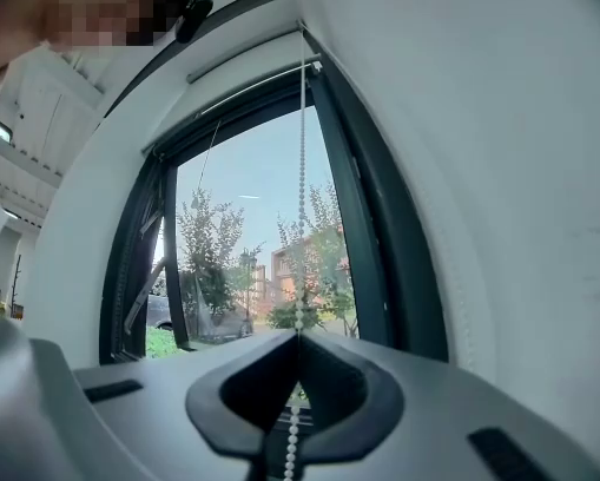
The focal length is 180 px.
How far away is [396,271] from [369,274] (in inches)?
1.44

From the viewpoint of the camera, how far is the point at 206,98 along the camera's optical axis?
18.96 inches

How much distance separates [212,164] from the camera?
0.616 metres

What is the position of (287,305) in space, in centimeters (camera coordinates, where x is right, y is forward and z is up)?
(-3.4, 45.5, -17.4)

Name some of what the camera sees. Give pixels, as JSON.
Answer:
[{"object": "bead chain", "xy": [303, 178]}, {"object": "pale rail", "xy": [252, 76]}]

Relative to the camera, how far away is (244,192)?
0.545 metres

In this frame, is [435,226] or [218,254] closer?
[435,226]

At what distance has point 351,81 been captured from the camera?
0.895 feet

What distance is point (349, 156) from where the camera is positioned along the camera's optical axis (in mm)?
273

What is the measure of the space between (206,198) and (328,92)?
0.518m

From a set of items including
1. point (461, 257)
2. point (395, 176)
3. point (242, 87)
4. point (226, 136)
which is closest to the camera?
point (461, 257)

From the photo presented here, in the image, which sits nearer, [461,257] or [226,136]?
[461,257]

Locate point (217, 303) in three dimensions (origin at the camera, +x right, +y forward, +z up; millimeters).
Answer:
(-268, 529, -205)

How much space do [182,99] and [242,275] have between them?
0.946 meters

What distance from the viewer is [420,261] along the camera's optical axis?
156 millimetres

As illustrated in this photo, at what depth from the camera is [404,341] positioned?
6.00 inches

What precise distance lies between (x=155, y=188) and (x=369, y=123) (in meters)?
0.762

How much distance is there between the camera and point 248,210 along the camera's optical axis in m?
0.531
